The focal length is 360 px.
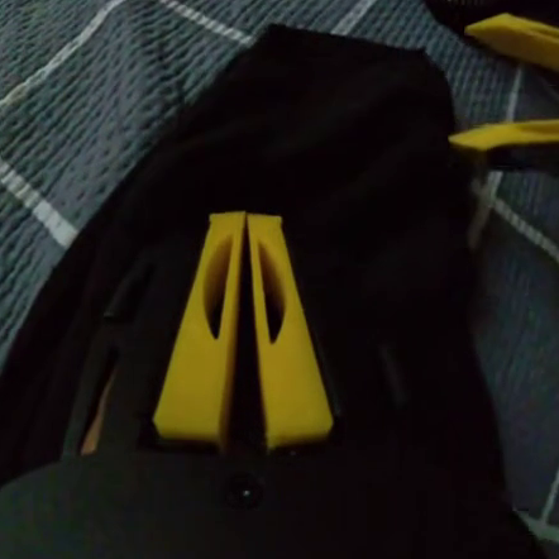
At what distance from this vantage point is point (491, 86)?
12.10 inches

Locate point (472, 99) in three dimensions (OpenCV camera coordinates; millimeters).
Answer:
(197, -170, 298)

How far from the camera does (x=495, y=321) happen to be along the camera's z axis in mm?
260

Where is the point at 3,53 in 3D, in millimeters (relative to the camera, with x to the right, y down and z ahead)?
(-258, -201, 223)

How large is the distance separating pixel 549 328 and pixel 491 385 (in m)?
0.091

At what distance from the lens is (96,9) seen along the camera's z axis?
0.248 m

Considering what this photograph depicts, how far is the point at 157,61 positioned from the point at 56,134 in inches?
4.06

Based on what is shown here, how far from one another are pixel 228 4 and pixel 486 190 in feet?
0.974

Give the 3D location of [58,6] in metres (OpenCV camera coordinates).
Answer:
(-0.221, -0.266, 0.244)

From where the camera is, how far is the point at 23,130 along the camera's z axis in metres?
0.219

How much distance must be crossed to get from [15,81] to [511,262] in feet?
1.495

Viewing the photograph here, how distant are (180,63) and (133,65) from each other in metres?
0.040

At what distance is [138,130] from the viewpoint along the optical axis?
22.9 cm

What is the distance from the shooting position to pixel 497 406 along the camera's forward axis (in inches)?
9.15

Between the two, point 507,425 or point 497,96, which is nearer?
point 507,425

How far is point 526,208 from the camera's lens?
285 millimetres

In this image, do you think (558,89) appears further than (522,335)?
Yes

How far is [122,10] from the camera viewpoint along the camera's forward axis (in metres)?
0.250

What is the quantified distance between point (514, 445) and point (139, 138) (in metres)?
0.372

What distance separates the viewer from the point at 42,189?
21.5 centimetres

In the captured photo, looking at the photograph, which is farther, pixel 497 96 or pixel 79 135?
pixel 497 96
